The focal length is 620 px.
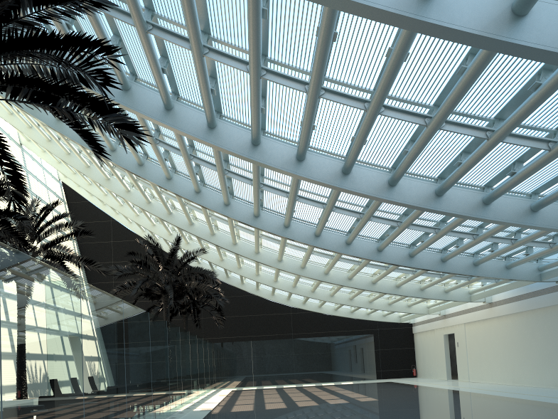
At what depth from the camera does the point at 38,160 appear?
112ft

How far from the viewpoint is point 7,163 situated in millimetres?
8847

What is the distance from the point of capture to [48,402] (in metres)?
7.02

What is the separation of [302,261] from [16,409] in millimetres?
19655

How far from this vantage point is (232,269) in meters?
30.5

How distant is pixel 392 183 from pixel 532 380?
40.3ft

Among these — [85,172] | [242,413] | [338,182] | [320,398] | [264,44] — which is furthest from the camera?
[85,172]

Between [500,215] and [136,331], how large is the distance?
7773 mm

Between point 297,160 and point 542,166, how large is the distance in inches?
180

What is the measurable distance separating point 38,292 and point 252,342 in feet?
93.9

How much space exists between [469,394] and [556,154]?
1183 cm

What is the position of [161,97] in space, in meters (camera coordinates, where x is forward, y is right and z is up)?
(12.44, -2.28, 2.14)

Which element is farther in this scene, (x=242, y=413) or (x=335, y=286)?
(x=335, y=286)

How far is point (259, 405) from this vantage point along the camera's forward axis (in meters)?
19.2

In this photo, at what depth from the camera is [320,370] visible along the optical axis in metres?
34.6

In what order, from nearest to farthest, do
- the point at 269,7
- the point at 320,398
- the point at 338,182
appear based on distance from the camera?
the point at 269,7
the point at 338,182
the point at 320,398

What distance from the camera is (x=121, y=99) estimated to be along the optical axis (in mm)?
13003

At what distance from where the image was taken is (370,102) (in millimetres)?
9672

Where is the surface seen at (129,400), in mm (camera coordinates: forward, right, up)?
(11434, -2873, -3633)

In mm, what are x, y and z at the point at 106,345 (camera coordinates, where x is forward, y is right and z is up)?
(10021, -2878, -2238)

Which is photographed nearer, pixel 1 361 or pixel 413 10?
pixel 1 361

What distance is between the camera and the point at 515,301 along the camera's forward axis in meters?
22.3
